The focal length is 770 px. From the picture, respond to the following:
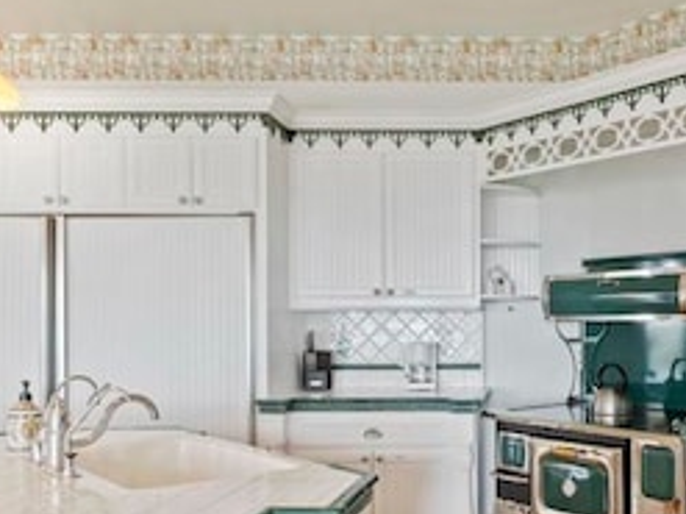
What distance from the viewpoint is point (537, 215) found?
391 cm

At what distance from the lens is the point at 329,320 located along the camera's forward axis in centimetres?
419

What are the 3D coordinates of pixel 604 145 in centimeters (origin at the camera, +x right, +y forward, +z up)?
(111, 314, 48)

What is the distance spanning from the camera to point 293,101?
3.99 metres

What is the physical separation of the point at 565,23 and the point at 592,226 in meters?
0.96

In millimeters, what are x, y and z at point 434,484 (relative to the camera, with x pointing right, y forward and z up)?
(427, 3458, -1049)

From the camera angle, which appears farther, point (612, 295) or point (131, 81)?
point (131, 81)

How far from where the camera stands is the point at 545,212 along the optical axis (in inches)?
153

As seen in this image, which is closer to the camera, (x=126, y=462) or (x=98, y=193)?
(x=126, y=462)

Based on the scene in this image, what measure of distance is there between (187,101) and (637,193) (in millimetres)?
2119

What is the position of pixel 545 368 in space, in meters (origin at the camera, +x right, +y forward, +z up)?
(1.04, 3.80, -0.57)

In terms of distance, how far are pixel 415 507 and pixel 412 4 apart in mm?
2188

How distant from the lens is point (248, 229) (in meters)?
3.80

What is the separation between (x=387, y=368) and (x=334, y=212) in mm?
841

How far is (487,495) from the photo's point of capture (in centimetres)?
349

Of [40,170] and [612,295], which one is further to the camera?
[40,170]

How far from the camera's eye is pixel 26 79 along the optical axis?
419 cm

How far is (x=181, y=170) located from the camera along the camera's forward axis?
3.92 metres

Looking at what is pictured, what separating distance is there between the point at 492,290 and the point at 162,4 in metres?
1.90

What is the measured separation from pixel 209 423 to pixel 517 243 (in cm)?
170

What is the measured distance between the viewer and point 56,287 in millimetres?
3999
